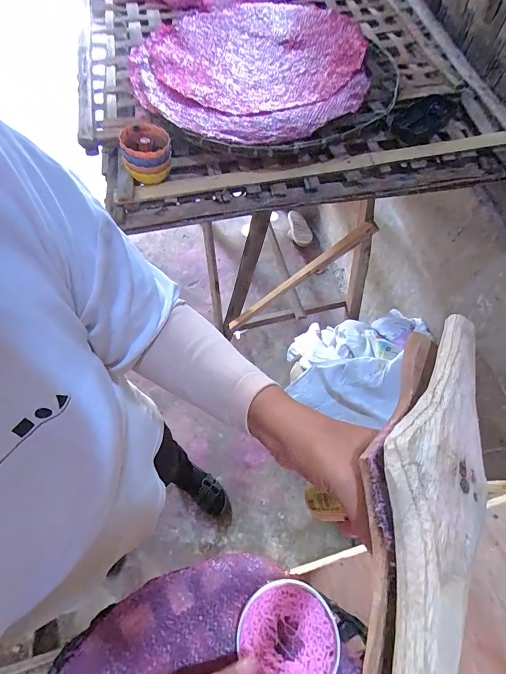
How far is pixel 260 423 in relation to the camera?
0.278 metres

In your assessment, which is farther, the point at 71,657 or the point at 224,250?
the point at 224,250

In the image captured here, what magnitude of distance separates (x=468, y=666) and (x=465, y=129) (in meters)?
0.668

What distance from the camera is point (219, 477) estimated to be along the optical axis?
47.90 inches

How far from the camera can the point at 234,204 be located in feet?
1.619

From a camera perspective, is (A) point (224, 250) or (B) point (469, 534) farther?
(A) point (224, 250)

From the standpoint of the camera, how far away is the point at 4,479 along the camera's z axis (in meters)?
0.219

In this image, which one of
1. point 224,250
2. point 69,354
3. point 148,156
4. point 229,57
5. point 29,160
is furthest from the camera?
point 224,250

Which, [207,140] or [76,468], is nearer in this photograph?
[76,468]

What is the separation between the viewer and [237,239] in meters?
1.798

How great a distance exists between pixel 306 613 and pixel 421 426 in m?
0.231

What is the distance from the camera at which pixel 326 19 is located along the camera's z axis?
0.598 m

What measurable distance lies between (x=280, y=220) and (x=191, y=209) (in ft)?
4.410

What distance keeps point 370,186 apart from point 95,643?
0.618m

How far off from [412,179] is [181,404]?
109.9 centimetres

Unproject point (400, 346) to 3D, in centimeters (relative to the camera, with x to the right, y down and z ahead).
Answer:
(43.1, 2.8, 101.4)

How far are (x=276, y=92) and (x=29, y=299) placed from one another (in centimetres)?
51.9

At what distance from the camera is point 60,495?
9.87 inches

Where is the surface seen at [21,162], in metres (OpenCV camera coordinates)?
(-0.128, -0.096, 0.192)

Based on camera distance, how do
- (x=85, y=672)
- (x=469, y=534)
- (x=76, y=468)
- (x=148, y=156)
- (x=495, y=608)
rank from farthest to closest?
(x=148, y=156), (x=495, y=608), (x=85, y=672), (x=76, y=468), (x=469, y=534)

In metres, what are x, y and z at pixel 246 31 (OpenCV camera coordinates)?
(-0.011, -0.540, 0.614)

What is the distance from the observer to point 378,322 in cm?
111.1

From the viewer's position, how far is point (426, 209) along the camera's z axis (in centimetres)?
97.0
